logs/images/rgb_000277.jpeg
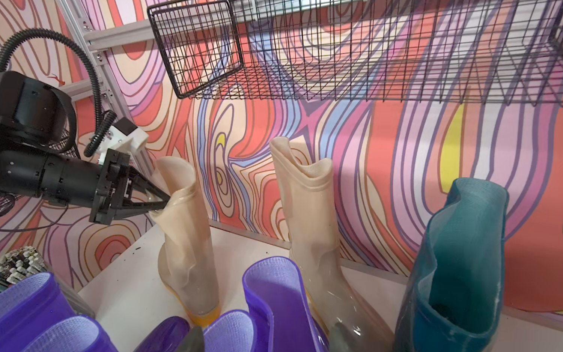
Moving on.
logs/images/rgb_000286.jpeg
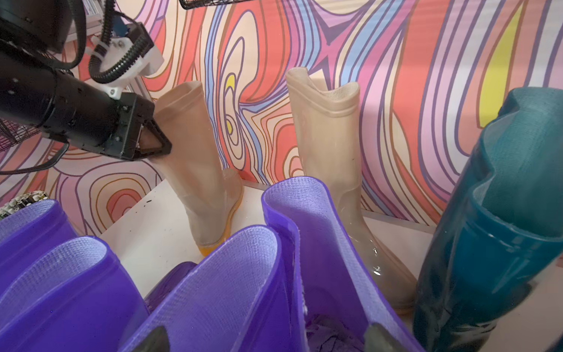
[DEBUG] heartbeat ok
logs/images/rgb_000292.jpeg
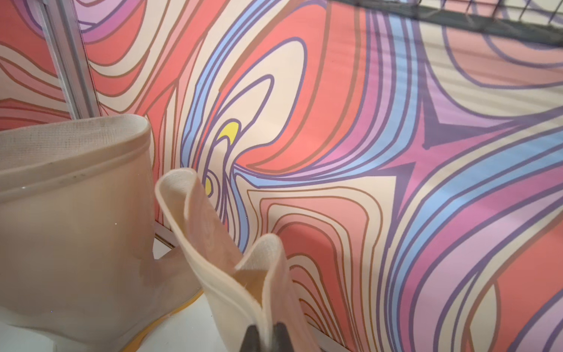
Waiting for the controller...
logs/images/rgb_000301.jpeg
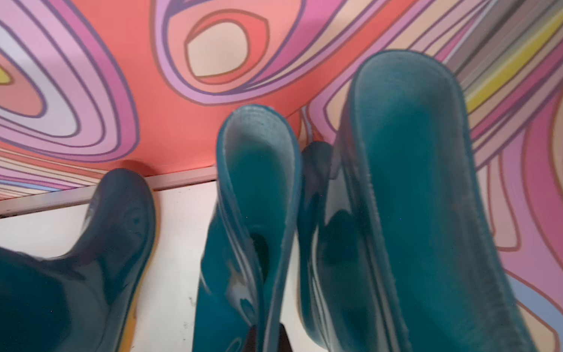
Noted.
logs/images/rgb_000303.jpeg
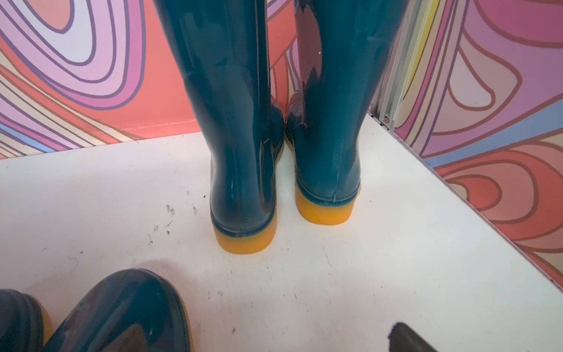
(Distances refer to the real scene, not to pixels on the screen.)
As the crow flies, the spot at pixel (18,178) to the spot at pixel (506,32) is 22.9 inches.
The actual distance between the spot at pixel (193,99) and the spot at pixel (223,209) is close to 3.3 inches.
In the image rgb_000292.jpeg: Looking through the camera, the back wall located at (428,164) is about 9.6 inches away.
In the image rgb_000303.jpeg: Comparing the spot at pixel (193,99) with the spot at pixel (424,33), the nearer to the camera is the spot at pixel (193,99).
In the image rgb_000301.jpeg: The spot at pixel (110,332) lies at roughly 10.0 inches from the camera.
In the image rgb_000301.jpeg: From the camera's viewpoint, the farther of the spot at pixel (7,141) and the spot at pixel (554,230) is the spot at pixel (7,141).
